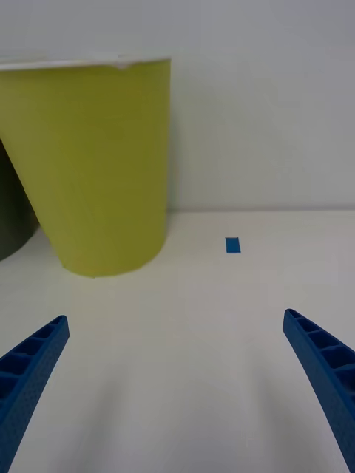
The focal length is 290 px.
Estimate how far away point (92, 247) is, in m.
0.333
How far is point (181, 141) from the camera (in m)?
0.430
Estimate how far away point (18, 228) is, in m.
0.411
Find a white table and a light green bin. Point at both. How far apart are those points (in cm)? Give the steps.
White table: pixel (192, 355), depth ≈ 25.9 cm
Light green bin: pixel (96, 166), depth ≈ 27.3 cm
Gap across the image ≈ 19.4 cm
Depth gap = 27.3 − 25.9 = 1.4 cm
Total distance = √(gap across the image² + depth gap²) = √(19.4² + 1.4²) = 19.5 cm
